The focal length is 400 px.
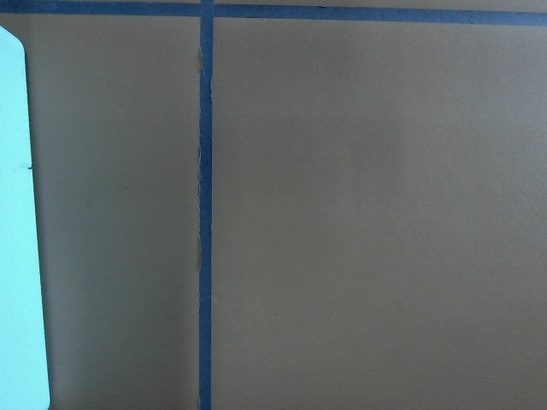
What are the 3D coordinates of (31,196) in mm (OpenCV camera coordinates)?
(-189, -5, 306)

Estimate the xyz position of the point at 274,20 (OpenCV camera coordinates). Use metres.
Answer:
(0.000, -0.140, 0.302)

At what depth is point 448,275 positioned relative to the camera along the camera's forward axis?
1.056ft

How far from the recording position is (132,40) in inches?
11.85

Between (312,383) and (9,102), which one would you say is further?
(312,383)

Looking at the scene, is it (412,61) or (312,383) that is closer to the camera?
(412,61)

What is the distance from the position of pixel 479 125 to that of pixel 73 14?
32.6 cm

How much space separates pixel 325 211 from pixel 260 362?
5.33 inches

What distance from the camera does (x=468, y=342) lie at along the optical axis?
1.073 ft

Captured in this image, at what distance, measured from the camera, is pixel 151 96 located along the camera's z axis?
1.000 feet

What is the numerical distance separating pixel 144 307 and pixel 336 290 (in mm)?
156

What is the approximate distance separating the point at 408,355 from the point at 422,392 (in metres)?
0.03

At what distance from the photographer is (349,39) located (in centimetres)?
30.4

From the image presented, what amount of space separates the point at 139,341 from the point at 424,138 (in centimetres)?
28.0

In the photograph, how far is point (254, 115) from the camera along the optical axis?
0.31m

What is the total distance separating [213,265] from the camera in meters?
0.32

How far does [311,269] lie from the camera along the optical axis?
1.047 ft

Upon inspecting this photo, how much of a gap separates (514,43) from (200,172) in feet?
0.87

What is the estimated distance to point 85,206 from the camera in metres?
0.31

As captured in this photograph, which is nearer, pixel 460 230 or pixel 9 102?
pixel 9 102

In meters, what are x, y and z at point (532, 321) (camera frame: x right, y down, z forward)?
(0.214, 0.098, 0.327)
